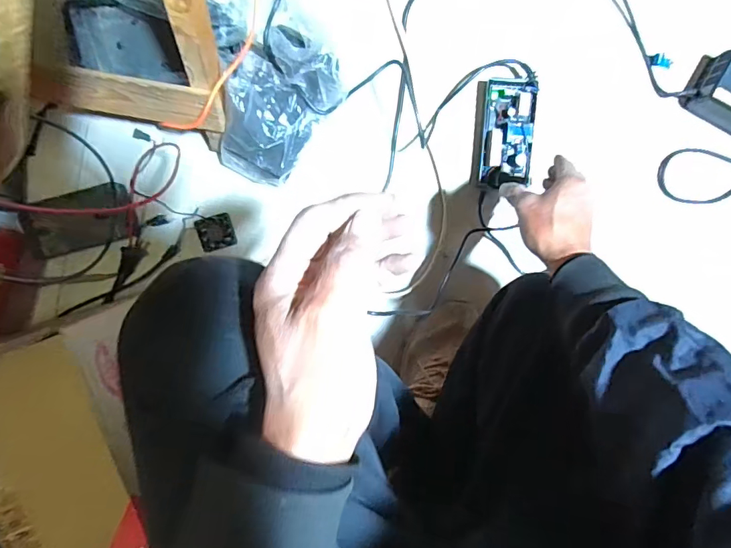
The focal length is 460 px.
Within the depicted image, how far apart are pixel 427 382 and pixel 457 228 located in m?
0.233

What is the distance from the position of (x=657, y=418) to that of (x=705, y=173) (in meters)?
0.559

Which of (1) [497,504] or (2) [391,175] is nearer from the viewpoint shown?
(1) [497,504]

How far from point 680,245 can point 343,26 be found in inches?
24.09

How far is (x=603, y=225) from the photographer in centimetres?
73.9

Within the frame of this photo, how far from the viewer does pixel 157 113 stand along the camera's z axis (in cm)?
60.2

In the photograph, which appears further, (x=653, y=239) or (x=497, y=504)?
(x=653, y=239)

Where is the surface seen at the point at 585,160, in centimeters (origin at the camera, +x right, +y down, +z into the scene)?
(35.0, -18.0, 72.4)

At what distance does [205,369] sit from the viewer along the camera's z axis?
0.283m

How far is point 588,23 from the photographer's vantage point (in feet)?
2.116

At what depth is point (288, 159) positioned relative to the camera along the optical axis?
2.010 ft

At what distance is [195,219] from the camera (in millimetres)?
698

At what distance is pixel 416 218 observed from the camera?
68.7 centimetres

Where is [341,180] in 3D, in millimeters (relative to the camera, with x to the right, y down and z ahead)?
(-34, -139, 697)

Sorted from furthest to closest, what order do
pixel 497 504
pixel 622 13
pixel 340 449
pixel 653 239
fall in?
1. pixel 653 239
2. pixel 622 13
3. pixel 497 504
4. pixel 340 449

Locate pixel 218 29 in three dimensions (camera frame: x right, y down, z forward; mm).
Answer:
(-184, -310, 595)

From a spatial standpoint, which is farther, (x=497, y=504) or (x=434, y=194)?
(x=434, y=194)

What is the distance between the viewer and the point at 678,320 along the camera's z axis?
32.2 cm

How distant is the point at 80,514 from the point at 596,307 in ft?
1.670

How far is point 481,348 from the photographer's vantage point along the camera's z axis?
20.18 inches

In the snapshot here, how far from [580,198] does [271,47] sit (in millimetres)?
403

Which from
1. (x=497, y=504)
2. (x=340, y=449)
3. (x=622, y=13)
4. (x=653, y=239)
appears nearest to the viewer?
(x=340, y=449)

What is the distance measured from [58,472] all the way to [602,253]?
777 mm
